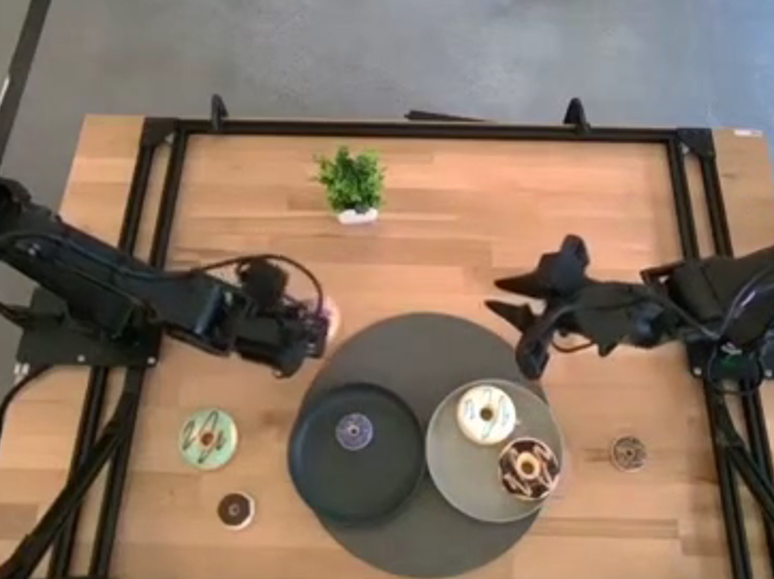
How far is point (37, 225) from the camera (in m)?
0.681
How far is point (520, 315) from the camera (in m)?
0.792
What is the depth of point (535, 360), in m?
0.752
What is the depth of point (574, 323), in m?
0.774
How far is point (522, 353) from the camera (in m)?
0.751
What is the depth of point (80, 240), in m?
0.705
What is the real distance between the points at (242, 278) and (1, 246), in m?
0.297
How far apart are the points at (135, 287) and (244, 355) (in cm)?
15.2
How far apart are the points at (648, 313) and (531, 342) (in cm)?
13.3
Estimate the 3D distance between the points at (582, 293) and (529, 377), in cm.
11.3
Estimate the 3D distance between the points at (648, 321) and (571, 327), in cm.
10.5
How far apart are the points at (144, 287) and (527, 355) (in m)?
0.423
